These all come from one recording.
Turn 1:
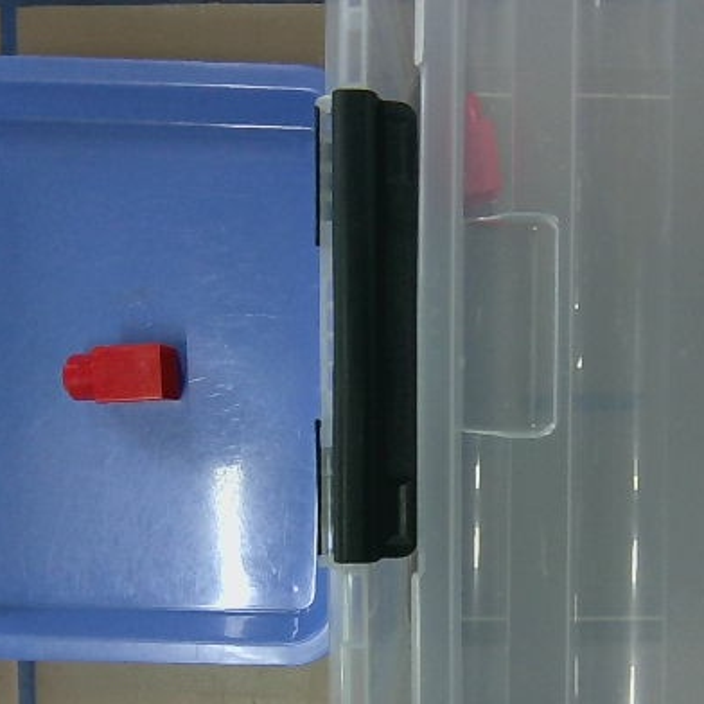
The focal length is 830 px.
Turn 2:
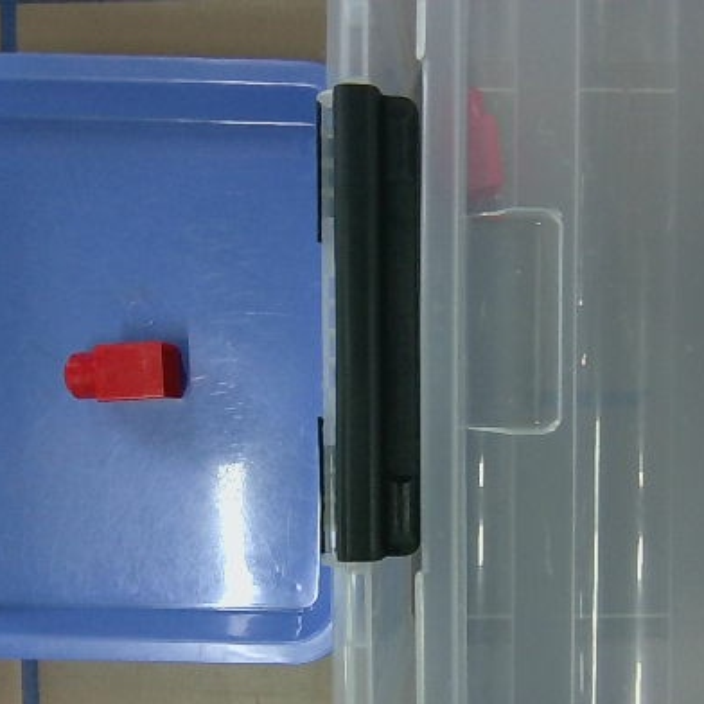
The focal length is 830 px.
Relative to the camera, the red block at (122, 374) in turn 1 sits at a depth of 458 mm.
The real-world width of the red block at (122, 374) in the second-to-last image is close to 32 mm.
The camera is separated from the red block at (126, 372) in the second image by 456 mm.
